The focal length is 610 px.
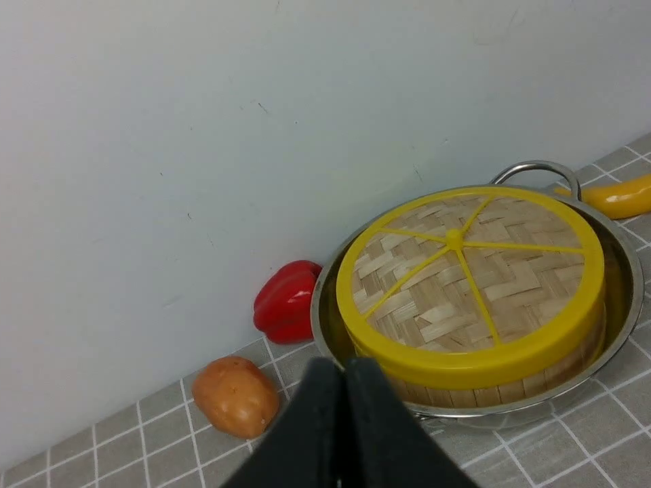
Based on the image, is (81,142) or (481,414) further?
(81,142)

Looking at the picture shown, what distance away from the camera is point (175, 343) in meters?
0.617

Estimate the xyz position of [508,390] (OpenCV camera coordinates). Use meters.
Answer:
(0.131, 0.105, 0.436)

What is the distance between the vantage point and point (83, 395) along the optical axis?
60.3cm

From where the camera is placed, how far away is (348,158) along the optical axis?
59.1cm

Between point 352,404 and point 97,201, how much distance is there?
1.524 feet

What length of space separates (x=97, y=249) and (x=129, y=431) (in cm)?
18.7

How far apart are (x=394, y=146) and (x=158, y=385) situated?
344 millimetres

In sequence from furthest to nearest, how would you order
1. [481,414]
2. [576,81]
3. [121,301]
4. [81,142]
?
1. [576,81]
2. [121,301]
3. [81,142]
4. [481,414]

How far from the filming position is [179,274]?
579 mm

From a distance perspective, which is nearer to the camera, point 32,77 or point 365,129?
point 32,77

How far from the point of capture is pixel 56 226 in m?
0.509

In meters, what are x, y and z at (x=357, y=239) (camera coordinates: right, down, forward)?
(0.030, -0.004, 0.566)

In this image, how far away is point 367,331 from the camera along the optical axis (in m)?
0.485

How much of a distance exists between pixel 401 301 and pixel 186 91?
242mm

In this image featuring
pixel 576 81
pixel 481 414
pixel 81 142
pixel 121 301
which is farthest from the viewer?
pixel 576 81

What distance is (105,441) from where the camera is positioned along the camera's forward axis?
0.591 m

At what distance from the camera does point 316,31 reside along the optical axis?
51.7cm

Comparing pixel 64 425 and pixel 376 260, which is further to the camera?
pixel 64 425

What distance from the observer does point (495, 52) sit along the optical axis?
0.597 metres

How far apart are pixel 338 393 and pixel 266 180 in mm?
480

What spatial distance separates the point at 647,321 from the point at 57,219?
19.91 inches

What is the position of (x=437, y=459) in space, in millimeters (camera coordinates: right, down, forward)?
(15, 28, 80)
